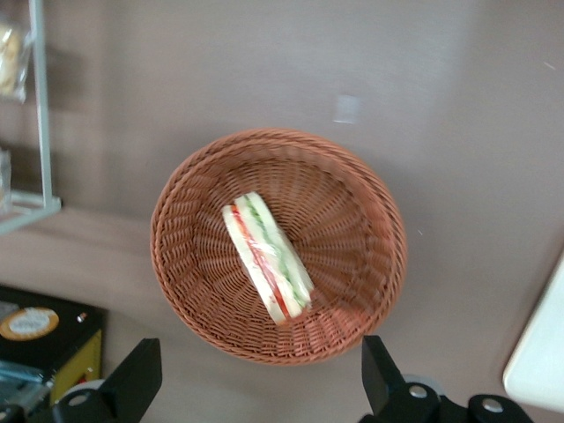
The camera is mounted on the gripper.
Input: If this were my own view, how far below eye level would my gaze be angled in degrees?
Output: 73°
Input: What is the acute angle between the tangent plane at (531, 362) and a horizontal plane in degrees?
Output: 1°
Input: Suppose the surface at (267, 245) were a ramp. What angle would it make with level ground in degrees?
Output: 48°
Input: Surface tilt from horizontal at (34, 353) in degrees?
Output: 87°
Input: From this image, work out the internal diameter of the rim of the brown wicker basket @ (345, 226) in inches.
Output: 10.8 inches
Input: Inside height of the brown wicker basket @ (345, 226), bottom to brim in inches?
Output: 1.8 inches
